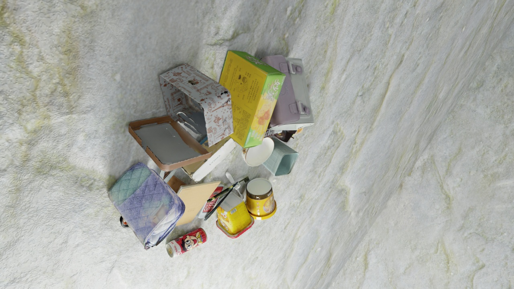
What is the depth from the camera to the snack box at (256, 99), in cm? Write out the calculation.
Opposite edges: (258, 59), (231, 138)
True size parallel to the image plane ~ 21.9 cm
Size in the image = sqrt((258 - 231)**2 + (138 - 59)**2) = 83 px
Focal length ~ 370 px
Depth = focal length * true size / size in the image = 370 * 21.9 / 83 = 97.6 cm
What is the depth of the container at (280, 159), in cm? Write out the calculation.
Opposite edges: (285, 144), (272, 174)
True size parallel to the image plane ~ 11.3 cm
Size in the image = sqrt((285 - 272)**2 + (174 - 144)**2) = 33 px
Depth = focal length * true size / size in the image = 370 * 11.3 / 33 = 126.7 cm
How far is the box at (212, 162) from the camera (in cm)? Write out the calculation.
Opposite edges: (189, 177), (230, 137)
True size parallel to the image plane ~ 16.3 cm
Size in the image = sqrt((230 - 189)**2 + (177 - 137)**2) = 57 px
Depth = focal length * true size / size in the image = 370 * 16.3 / 57 = 105.8 cm
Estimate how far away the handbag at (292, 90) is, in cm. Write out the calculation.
Opposite edges: (281, 55), (290, 130)
True size parallel to the image plane ~ 21.3 cm
Size in the image = sqrt((290 - 281)**2 + (130 - 55)**2) = 76 px
Depth = focal length * true size / size in the image = 370 * 21.3 / 76 = 103.7 cm
